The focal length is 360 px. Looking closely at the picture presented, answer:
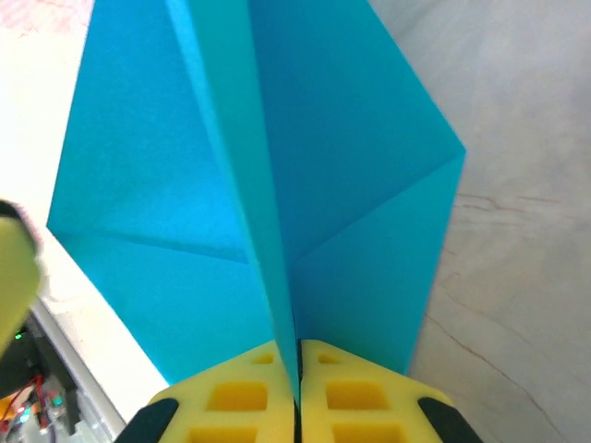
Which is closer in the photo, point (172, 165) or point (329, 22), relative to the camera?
point (329, 22)

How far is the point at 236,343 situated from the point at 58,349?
301 mm

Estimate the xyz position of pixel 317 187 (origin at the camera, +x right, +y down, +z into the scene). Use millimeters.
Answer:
(6, -8, 83)

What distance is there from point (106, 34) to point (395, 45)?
72 mm

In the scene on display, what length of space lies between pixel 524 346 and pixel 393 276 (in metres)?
0.027

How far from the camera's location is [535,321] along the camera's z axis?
64 mm

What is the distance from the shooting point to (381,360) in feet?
0.279

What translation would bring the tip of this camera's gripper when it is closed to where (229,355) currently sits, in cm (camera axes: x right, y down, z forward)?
(-2.0, 0.5, 1.7)

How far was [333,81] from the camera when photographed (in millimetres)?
77

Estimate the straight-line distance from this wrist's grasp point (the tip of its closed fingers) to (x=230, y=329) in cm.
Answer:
2.4

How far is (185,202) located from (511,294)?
0.078 meters

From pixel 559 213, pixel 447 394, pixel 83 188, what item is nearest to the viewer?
pixel 559 213

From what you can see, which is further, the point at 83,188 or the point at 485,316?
the point at 83,188

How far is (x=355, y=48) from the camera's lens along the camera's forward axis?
0.074 metres

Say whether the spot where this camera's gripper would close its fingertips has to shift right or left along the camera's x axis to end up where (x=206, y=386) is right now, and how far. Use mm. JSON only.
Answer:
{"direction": "left", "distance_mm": 17}

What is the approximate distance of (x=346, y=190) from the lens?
8.1cm

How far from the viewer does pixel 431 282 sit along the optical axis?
0.075 m

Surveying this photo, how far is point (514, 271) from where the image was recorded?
6.4cm

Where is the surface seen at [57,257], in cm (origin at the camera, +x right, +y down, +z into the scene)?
(-17.7, 2.6, 27.2)

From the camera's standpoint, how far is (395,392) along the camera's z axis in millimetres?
64

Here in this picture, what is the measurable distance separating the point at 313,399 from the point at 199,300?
5.4 cm

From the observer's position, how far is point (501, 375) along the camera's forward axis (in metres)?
0.070

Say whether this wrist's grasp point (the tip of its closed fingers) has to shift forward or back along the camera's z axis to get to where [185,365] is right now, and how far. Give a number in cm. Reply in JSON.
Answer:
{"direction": "forward", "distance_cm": 2.4}

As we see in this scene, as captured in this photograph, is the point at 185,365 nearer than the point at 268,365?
No

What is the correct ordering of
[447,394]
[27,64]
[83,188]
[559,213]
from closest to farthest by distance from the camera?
[559,213]
[447,394]
[83,188]
[27,64]

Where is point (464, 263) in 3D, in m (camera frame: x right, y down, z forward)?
(0.034, 0.008, 0.070)

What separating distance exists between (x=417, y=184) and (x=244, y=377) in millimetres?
51
